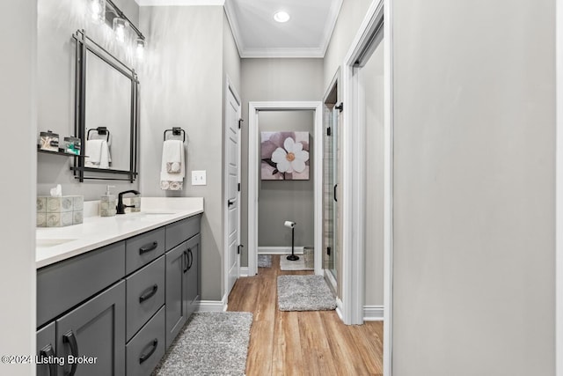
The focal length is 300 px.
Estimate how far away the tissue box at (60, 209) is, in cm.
150.1
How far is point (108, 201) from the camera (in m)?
1.981
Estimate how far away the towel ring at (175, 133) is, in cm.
247.7
